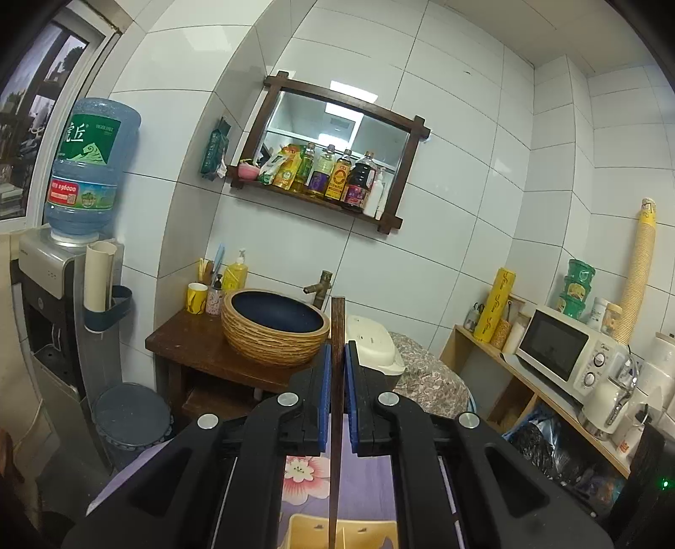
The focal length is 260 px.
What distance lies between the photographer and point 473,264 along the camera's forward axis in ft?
3.978

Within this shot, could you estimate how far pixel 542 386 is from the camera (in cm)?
68.2

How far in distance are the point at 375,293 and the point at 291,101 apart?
97.1 centimetres

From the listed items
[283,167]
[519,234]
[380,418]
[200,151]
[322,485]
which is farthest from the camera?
[519,234]

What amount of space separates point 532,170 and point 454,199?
2.023 feet

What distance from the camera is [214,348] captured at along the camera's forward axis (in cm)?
76.0

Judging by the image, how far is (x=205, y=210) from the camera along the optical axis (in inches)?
35.13

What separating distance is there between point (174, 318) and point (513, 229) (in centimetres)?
169.8

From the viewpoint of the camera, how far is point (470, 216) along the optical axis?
1.153m

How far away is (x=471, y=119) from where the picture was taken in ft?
3.373

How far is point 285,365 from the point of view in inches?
30.34

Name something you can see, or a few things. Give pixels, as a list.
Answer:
- microwave (561,351)
- water dispenser (63,275)
- cream utensil holder (338,532)
- dark wooden chopstick (336,406)

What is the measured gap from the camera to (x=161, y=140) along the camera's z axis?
562 mm

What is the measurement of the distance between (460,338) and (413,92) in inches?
51.13

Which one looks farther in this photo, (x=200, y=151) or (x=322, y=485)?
(x=200, y=151)

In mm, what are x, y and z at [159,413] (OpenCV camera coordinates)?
(-605, 441, 640)

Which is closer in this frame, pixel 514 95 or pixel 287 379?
pixel 287 379

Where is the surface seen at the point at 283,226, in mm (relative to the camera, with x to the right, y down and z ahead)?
(-232, -239, 1069)
